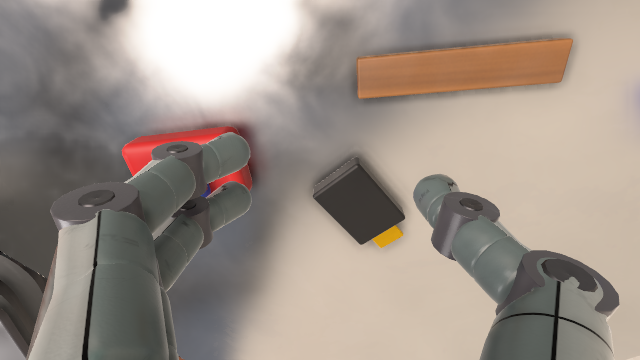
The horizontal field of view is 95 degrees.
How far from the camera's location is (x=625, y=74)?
0.689 feet

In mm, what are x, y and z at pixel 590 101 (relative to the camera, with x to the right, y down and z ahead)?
(201, -58, 220)

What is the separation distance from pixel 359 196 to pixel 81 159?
0.248 meters

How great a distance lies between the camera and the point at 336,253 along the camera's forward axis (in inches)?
11.90

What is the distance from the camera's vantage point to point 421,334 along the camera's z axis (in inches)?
14.08

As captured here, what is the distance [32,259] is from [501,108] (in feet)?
1.603

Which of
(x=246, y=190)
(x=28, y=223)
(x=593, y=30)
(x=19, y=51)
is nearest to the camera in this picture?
(x=246, y=190)

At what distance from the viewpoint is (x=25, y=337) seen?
1.352ft

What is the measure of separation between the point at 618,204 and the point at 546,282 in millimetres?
282

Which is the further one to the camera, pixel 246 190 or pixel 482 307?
pixel 482 307

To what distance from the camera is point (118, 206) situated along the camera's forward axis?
0.226ft

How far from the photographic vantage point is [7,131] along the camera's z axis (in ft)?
0.832

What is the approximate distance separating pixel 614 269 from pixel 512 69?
0.823 ft

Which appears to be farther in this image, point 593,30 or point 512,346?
point 593,30

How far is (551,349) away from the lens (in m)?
0.055

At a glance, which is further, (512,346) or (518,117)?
(518,117)

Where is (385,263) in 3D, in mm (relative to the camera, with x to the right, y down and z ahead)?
(68, 86, 306)

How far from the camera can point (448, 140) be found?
23.9 cm

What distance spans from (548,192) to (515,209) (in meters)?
0.029

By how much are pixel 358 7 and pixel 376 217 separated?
161mm

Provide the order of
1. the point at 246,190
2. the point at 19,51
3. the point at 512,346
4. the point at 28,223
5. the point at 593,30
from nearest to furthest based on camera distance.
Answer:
the point at 512,346, the point at 246,190, the point at 593,30, the point at 19,51, the point at 28,223

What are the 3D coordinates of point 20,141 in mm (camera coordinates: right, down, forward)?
(-261, -34, 258)

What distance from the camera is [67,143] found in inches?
10.09
